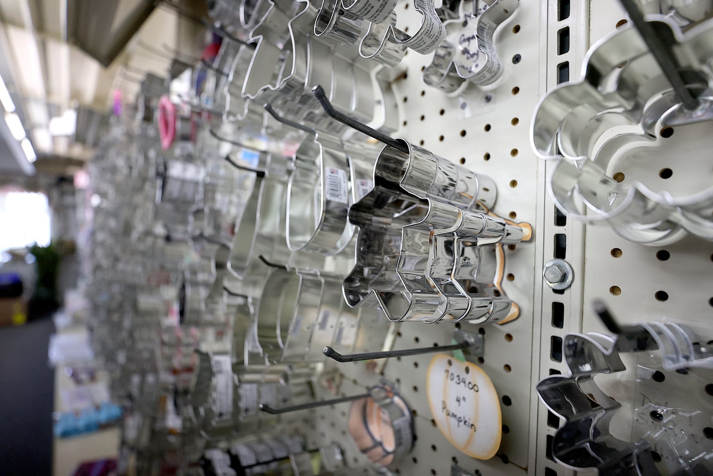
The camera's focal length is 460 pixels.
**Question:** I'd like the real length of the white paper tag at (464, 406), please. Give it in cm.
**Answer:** around 9.2 cm

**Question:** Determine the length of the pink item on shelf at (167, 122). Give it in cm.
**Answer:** around 9.3 cm

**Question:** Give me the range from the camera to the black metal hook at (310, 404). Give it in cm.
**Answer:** around 42.3 cm

